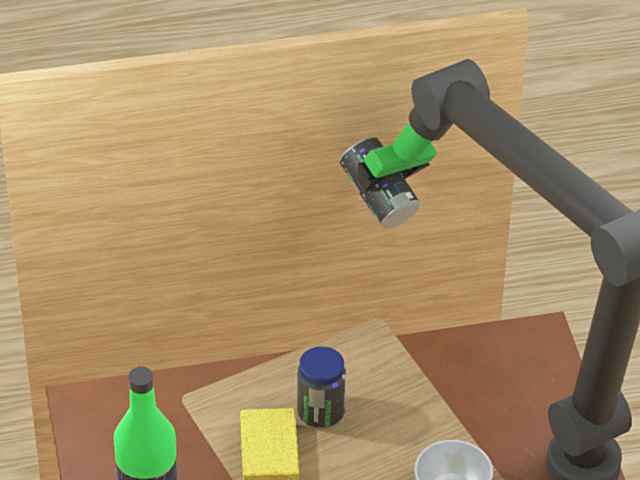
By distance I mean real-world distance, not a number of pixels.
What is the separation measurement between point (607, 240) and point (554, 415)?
1.254 ft

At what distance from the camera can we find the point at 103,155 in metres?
3.517

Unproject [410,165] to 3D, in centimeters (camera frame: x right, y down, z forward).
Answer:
(12.8, -10.5, 349.1)

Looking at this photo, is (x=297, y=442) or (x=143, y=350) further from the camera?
(x=143, y=350)

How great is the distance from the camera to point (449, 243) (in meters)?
3.796

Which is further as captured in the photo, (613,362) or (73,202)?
(73,202)

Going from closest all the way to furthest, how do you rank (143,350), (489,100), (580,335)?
(489,100)
(143,350)
(580,335)

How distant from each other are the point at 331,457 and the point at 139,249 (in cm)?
54.2

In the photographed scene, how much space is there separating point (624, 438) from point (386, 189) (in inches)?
35.44

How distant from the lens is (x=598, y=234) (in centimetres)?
291.8

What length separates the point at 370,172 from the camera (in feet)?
11.368

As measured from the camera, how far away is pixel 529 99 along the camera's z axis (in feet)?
15.645

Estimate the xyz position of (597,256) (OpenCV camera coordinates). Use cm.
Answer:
(33.0, 2.0, 294.0)

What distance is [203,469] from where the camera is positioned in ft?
10.763

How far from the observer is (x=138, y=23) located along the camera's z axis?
491.1 cm

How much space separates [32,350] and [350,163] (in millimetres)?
612

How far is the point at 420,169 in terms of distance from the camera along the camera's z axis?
11.599ft
